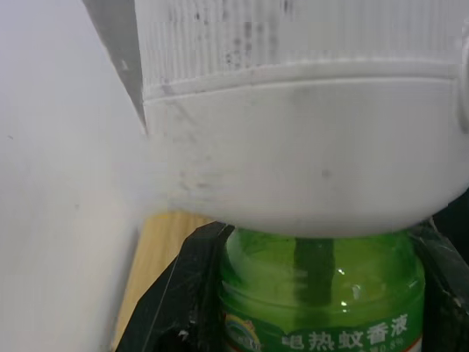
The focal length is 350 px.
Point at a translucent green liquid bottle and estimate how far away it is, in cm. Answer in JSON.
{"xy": [323, 313], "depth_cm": 5.7}
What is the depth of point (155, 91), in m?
0.058
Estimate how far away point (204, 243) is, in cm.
7.3
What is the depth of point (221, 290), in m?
0.066
